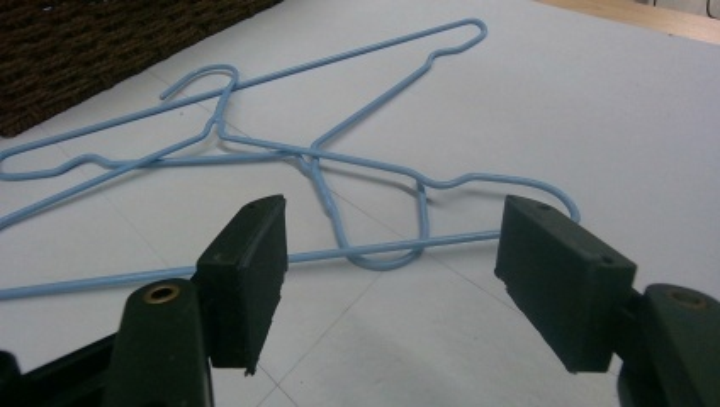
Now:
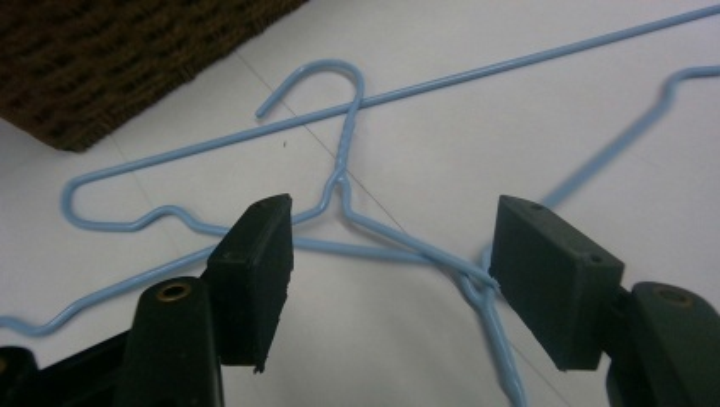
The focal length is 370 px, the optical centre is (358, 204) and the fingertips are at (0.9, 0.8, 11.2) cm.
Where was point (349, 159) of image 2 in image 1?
[227, 115]
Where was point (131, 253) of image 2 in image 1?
[51, 187]
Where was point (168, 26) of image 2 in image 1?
[92, 44]
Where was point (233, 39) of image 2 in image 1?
[144, 59]
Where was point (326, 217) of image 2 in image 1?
[210, 147]
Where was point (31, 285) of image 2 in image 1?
out of view
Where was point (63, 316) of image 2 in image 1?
out of view
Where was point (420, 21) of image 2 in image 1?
[278, 43]
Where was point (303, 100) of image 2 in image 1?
[195, 89]
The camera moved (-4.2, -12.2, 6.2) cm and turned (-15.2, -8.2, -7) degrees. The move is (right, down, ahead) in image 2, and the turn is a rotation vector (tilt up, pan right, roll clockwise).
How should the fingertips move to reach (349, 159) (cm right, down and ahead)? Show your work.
Match in image 1: (227, 115)
Lens distortion: small
Corrected for the turn = (227, 115) rotated by (15.2, 8.2, 7) degrees = (292, -6)
Shift in y = -6 − 159 = -165 px
Pixels from centre = -6 − 204 = -210 px
Depth = (focal length × move down − pixels from centre × move ahead) / shift = (370 × (-12.2) − (-210) × 6.2) / (-165) = (-4514 − (-1302)) / (-165) = -3212 / (-165) = 19.5 cm
Right of the camera = (x − centre x) × depth / focal length = (349 − 358) × 19.5 / 370 = -0.5 cm
Down from the camera = (y − centre y) × depth / focal length = (159 − 204) × 19.5 / 370 = -2.4 cm
Offset = (right, down, depth) − fingertips = (-0.5, -2.4, 19.5) − (0.9, 0.8, 11.2) = (-1.4, -3.2, 8.3) cm
Between the fingers? no
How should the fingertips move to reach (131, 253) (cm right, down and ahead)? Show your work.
Match in image 1: (51, 187)
Lens distortion: small
Corrected for the turn = (51, 187) rotated by (15.2, 8.2, 7) degrees = (127, 59)
Shift in y = 59 − 253 = -194 px
Pixels from centre = 59 − 204 = -145 px
Depth = (focal length × move down − pixels from centre × move ahead) / shift = (370 × (-12.2) − (-145) × 6.2) / (-194) = (-4514 − (-899)) / (-194) = -3615 / (-194) = 18.6 cm
Right of the camera = (x − centre x) × depth / focal length = (131 − 358) × 18.6 / 370 = -11.4 cm
Down from the camera = (y − centre y) × depth / focal length = (253 − 204) × 18.6 / 370 = 2.5 cm
Offset = (right, down, depth) − fingertips = (-11.4, 2.5, 18.6) − (0.9, 0.8, 11.2) = (-12.3, 1.7, 7.4) cm
Between the fingers? no
